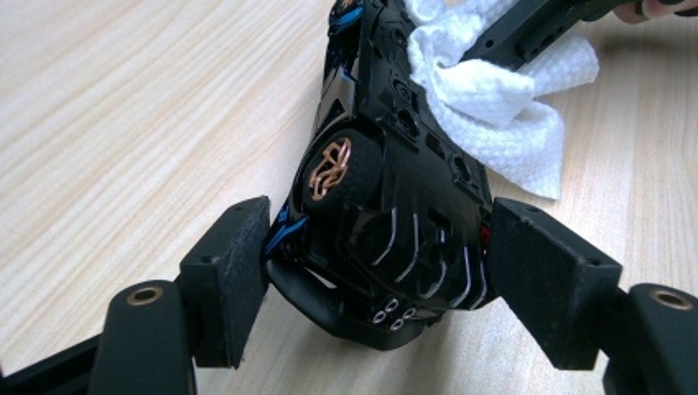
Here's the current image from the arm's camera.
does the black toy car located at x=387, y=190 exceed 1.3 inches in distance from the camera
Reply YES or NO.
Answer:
YES
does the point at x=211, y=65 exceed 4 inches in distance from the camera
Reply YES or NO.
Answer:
YES
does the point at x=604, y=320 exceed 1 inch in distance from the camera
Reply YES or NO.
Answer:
YES
